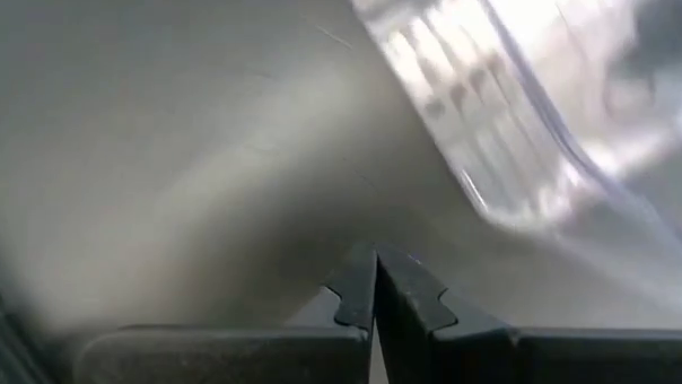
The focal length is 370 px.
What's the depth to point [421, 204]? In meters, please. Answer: 0.167 meters
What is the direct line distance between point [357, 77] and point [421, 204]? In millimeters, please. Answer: 64 millimeters
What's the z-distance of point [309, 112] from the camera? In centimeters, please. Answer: 16.1 centimeters
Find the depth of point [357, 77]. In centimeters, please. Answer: 16.3 centimeters
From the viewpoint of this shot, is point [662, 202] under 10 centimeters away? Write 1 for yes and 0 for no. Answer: 0
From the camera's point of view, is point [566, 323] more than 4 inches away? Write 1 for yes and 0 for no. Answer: 1
